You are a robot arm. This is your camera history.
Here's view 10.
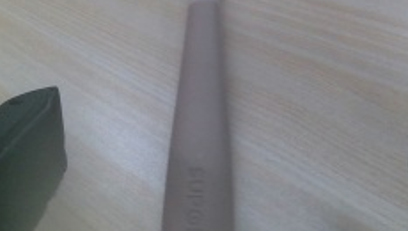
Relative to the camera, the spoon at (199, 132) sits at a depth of 6 inches.
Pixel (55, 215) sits 6 inches from the camera.
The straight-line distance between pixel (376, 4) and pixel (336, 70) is 2 inches.
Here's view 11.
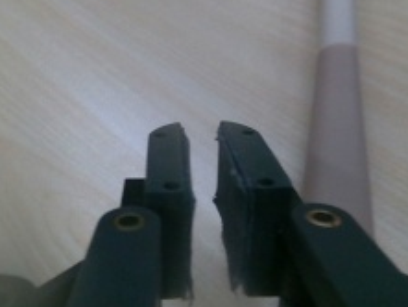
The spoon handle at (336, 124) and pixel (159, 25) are 4 inches apart.
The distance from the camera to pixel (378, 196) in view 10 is 5 inches.
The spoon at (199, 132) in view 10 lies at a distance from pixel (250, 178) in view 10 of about 1 inch.
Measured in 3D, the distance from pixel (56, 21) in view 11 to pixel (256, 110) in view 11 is 5 inches.
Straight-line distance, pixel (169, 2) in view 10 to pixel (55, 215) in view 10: 4 inches.
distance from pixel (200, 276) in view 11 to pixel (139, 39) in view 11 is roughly 4 inches
